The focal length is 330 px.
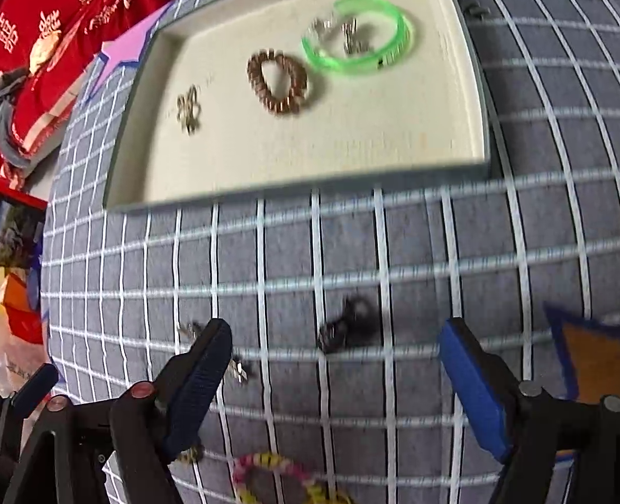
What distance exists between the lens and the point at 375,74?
0.636ft

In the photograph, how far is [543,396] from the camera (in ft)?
0.209

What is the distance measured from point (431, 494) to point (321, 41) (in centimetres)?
32.2

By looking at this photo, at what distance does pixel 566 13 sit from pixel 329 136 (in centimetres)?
22.7

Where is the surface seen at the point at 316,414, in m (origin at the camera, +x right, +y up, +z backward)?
(0.003, -0.100, -0.183)

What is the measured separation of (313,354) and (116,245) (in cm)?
22.4

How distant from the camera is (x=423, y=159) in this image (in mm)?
177

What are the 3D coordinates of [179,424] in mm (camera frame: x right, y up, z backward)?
(-35, -45, -72)

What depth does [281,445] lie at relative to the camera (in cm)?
19.0

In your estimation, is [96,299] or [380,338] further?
[96,299]

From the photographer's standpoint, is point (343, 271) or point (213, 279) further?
point (213, 279)

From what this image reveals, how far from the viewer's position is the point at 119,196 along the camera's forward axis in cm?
25.6

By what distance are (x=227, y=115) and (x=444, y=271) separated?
7.76 inches

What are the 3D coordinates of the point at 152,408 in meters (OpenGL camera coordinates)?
(-0.042, -0.041, -0.071)

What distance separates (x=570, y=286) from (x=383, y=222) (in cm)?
11.6

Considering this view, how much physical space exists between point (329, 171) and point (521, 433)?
17.4 cm

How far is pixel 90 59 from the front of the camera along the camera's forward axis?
0.758 meters

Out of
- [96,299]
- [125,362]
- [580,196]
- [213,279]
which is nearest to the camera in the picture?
[580,196]

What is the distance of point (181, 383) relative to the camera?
0.080 metres

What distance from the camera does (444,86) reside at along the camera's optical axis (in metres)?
0.176

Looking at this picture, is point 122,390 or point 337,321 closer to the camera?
point 337,321

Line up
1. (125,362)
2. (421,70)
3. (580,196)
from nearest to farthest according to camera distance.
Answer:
(580,196)
(421,70)
(125,362)

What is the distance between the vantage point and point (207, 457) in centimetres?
21.2
